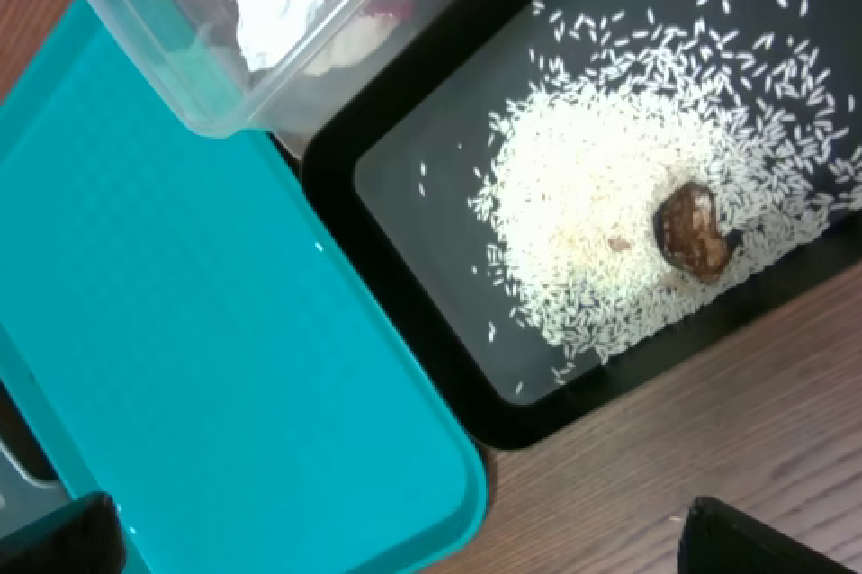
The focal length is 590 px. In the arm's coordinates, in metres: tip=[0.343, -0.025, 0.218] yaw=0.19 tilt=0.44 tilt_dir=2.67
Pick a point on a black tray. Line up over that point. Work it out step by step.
Black tray: at (508, 423)
Going straight down, the gripper lands at: (551, 314)
Offset right in the image: about -0.020 m
Offset up in the image: about -0.059 m
Image right, in the arm's axes = (cos(yaw), sin(yaw)) = (cos(0.19), sin(0.19)) = (0.982, 0.189)
Image up, in the arm's axes = (-sin(yaw), cos(yaw)) = (-0.189, 0.982)
Move = offset right * image right + offset up * image up = -0.020 * (0.982, 0.189) + (-0.059) * (-0.189, 0.982) = (-0.008, -0.062) m
Goal = tip + move = (0.343, -0.025) + (-0.008, -0.062) = (0.335, -0.087) m
Length of the move = sqrt((-0.008)^2 + (-0.062)^2) = 0.063 m
Lined up to begin with (within 0.02 m)? 0.063 >= 0.02, so no
